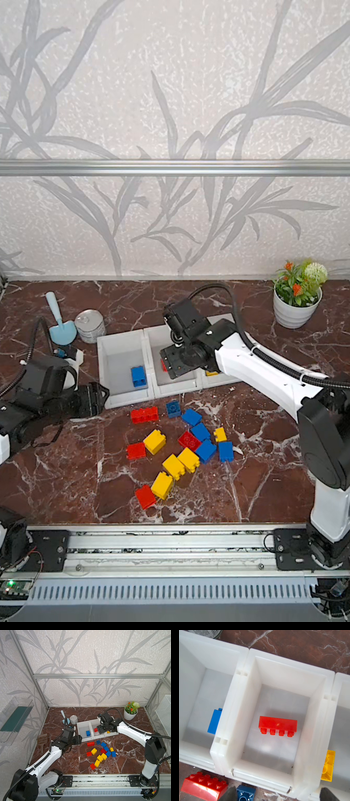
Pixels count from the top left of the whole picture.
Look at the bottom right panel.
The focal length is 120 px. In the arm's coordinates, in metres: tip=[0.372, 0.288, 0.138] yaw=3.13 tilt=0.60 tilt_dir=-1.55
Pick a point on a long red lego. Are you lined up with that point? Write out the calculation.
Long red lego: at (278, 725)
Spot straight below the gripper: (277, 764)
Offset right in the image ≈ 0.002 m
Offset up in the image ≈ 0.065 m
Image right, in the arm's axes = (cos(yaw), sin(yaw)) = (cos(3.13), sin(3.13)) = (-1.000, 0.012)
Image up, in the arm's axes = (-sin(yaw), cos(yaw)) = (-0.012, -1.000)
Move = offset right × image right + offset up × image up = 0.002 × (-1.000, 0.012) + 0.065 × (-0.012, -1.000) = (-0.003, -0.065) m
Goal = tip + move = (0.372, 0.288) + (-0.003, -0.065) = (0.369, 0.223) m
Distance to move = √((-0.003)² + (-0.065)²) = 0.065 m
Lined up (within 0.02 m)? 0.065 ≥ 0.02, so no
